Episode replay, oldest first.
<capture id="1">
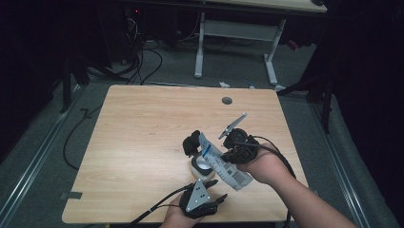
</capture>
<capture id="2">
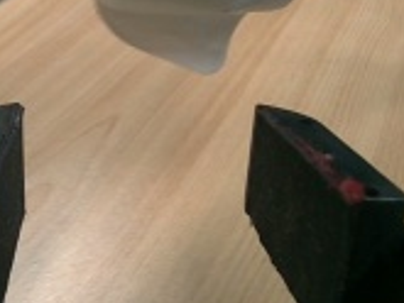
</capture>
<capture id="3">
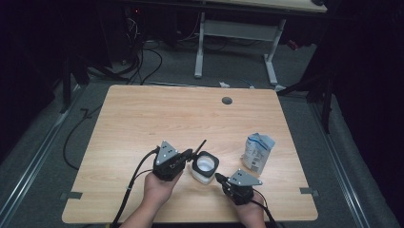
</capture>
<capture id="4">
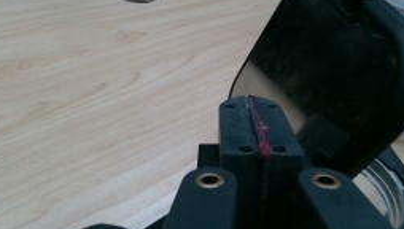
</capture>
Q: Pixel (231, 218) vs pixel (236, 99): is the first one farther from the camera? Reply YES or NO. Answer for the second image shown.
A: NO
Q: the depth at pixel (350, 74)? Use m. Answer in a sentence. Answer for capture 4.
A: In camera coordinates, pixel (350, 74) has a depth of 0.092 m.
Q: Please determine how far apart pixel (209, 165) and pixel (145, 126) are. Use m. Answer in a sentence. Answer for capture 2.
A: The vector from pixel (209, 165) to pixel (145, 126) has a length of 0.034 m.
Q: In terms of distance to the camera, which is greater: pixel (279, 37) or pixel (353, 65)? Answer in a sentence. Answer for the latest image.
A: Comparing pixel (353, 65) and pixel (279, 37), the more distant object is pixel (279, 37).
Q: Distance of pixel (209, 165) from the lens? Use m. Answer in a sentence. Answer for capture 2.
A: The range from the camera to pixel (209, 165) is 0.217 m.
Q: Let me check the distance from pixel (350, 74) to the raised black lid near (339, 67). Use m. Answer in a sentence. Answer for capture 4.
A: Measured in 3D, the distance from pixel (350, 74) to the raised black lid near (339, 67) is 0.005 m.
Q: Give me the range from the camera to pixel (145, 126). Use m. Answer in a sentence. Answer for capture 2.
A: The distance between the lens and pixel (145, 126) is 0.231 m.
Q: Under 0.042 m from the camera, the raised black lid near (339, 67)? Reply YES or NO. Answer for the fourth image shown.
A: NO
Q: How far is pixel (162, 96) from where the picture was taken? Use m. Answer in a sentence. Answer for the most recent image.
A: Pixel (162, 96) sits 0.299 m from the camera.
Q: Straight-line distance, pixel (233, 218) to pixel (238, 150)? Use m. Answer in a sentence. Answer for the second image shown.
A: The actual distance between pixel (233, 218) and pixel (238, 150) is close to 0.038 m.
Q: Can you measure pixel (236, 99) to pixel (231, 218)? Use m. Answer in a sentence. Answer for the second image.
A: Taking depth into account, pixel (236, 99) and pixel (231, 218) are 0.075 m apart.
